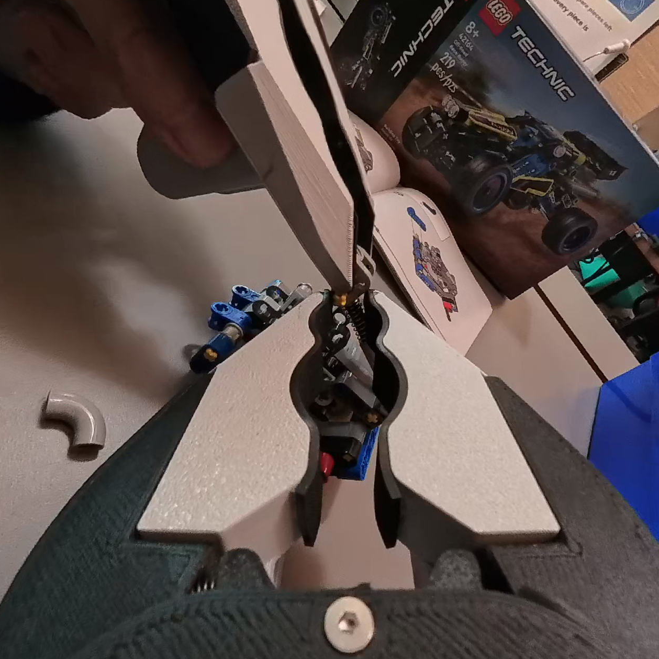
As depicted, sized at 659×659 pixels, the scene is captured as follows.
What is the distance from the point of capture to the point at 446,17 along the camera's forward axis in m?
0.289

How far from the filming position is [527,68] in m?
0.282

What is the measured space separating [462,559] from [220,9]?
0.116 m

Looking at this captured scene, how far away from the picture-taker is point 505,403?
0.085 meters

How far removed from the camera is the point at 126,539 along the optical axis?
64 mm

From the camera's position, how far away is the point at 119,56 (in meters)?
0.108

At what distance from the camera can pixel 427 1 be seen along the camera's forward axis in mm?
291

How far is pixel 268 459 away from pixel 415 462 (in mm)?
26

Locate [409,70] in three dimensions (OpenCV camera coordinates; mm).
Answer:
(62, -195, 315)

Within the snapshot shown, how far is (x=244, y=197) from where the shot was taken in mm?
228

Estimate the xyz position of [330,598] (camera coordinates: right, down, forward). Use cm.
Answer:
(0.0, 3.3, 5.2)

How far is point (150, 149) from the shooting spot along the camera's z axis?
0.132 m

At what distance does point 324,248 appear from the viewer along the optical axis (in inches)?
4.88

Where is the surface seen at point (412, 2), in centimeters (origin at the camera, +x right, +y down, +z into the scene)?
(6.0, -23.0, 29.5)
